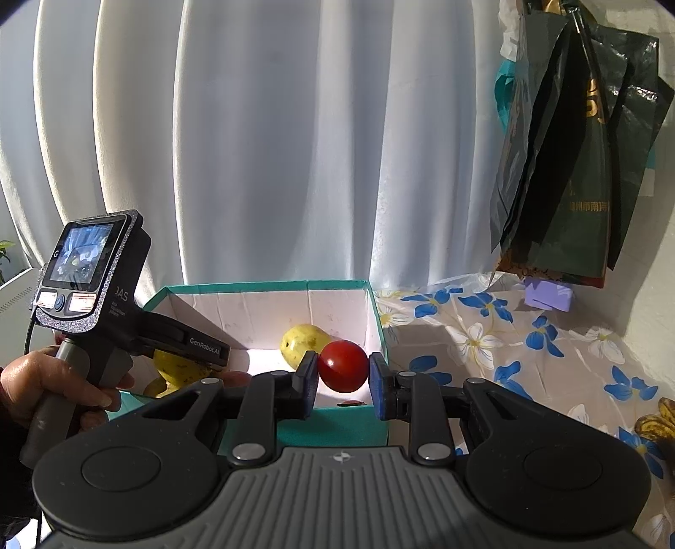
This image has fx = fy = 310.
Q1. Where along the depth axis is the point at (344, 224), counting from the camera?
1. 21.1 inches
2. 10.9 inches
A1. 1. 21.1 inches

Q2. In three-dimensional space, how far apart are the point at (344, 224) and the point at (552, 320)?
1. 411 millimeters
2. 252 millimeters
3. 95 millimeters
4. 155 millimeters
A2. 1. 411 millimeters

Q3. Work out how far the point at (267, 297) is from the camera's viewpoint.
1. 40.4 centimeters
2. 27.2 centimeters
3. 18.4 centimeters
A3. 1. 40.4 centimeters

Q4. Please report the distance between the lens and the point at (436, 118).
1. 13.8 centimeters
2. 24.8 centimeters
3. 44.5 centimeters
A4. 3. 44.5 centimeters

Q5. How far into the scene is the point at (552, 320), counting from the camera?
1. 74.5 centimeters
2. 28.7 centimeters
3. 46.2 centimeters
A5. 3. 46.2 centimeters

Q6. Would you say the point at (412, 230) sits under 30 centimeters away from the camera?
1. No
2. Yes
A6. 1. No

